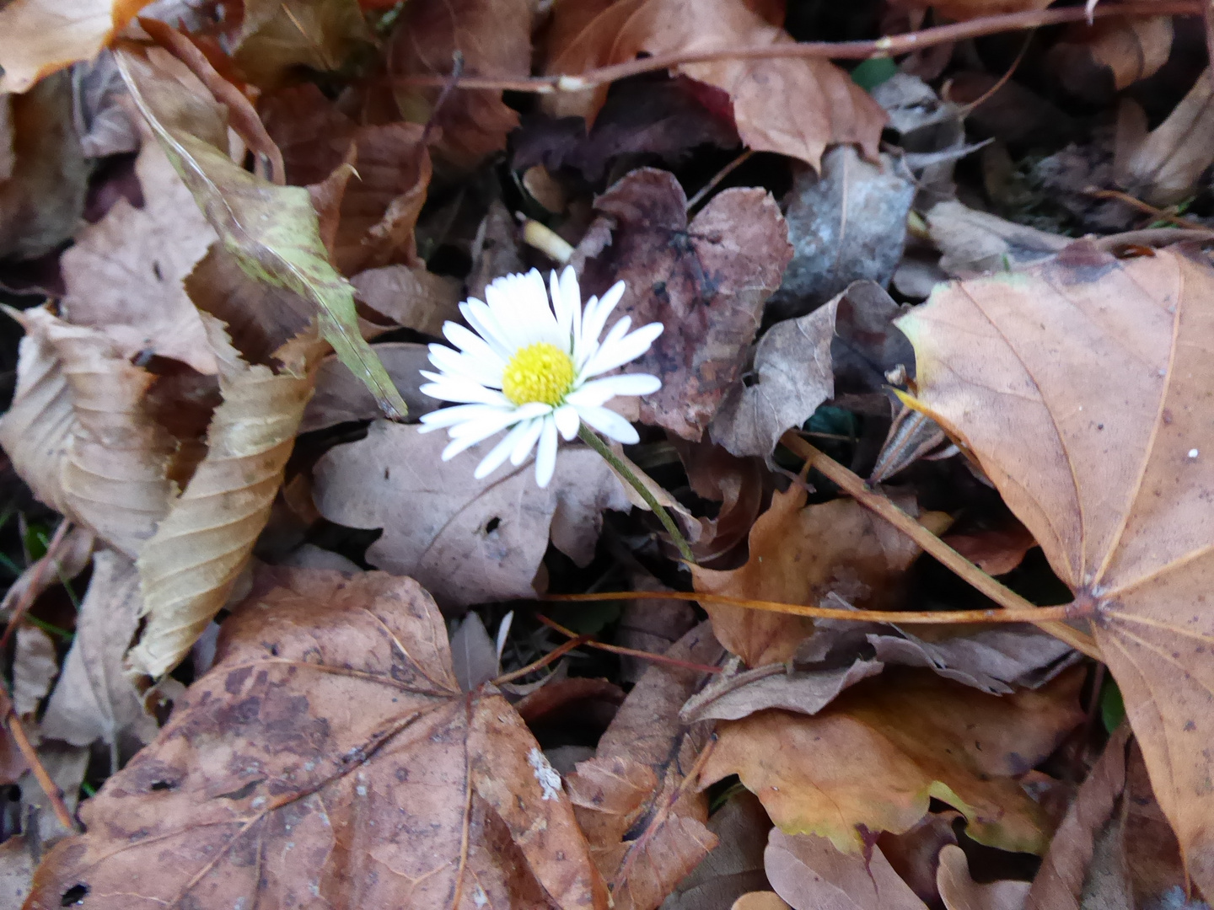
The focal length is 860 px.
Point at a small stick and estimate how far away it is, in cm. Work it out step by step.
Location: (936, 541)
Opposite edges: (786, 435), (1097, 658)
Span in pixels = sqrt((1097 - 786)^2 + (658 - 435)^2) = 383 px
Physical span ≈ 3.9 cm
Depth = focal length * physical span / span in pixels = 860 * 3.9 / 383 = 8.8 cm
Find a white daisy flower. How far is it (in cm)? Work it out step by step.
Location: (535, 370)
Opposite edges: (421, 419), (659, 324)
Span in pixels = sqrt((659 - 421)^2 + (419 - 324)^2) = 256 px
Physical span ≈ 2.6 cm
Depth = focal length * physical span / span in pixels = 860 * 2.6 / 256 = 8.7 cm
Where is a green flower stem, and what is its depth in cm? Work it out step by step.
Location: (639, 488)
Opposite edges: (582, 425), (695, 563)
Span in pixels = sqrt((695 - 582)^2 + (563 - 425)^2) = 178 px
Physical span ≈ 1.7 cm
Depth = focal length * physical span / span in pixels = 860 * 1.7 / 178 = 8.2 cm
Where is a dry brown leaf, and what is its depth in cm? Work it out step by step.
Location: (901, 757)
Opposite edges: (704, 772), (1079, 721)
Span in pixels = sqrt((1079 - 704)^2 + (772 - 721)^2) = 378 px
Physical span ≈ 3.6 cm
Depth = focal length * physical span / span in pixels = 860 * 3.6 / 378 = 8.2 cm
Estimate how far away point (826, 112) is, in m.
0.100
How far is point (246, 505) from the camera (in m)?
0.094
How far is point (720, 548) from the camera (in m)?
0.095
